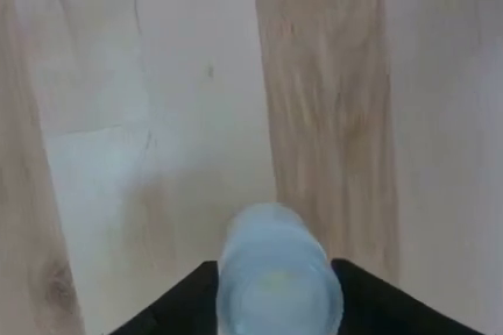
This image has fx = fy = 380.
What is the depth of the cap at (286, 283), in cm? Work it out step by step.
Real span: about 2.9 cm
Edges: (219, 283), (339, 283)
Span in the image = 339 - 219 = 120 px
Depth = focal length * real span / span in the image = 380 * 2.9 / 120 = 9.2 cm
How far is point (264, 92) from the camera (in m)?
0.141
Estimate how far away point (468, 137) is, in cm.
14.3
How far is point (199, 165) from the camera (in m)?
0.146
